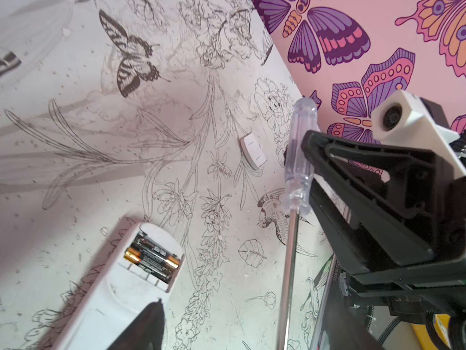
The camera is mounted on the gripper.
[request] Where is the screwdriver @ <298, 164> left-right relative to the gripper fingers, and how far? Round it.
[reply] 3 centimetres to the right
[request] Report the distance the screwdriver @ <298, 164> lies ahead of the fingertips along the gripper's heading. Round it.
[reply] 7 centimetres
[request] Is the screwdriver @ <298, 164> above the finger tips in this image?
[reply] yes
